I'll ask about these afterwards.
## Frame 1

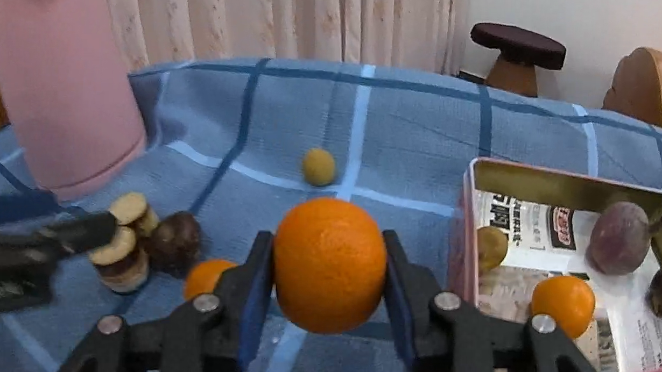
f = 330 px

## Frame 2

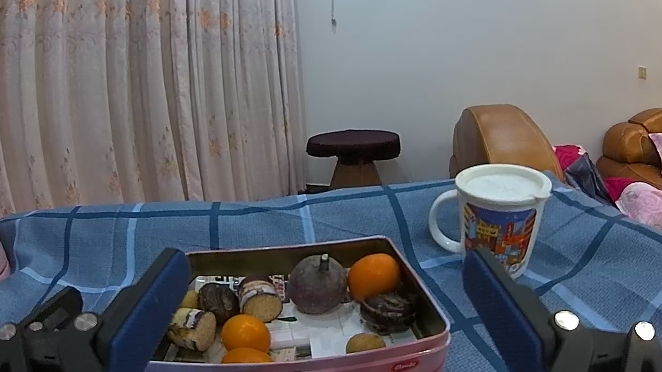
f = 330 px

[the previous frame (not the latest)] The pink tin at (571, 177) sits 18.3 centimetres from the camera.
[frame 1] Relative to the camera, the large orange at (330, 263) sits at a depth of 9.2 centimetres.
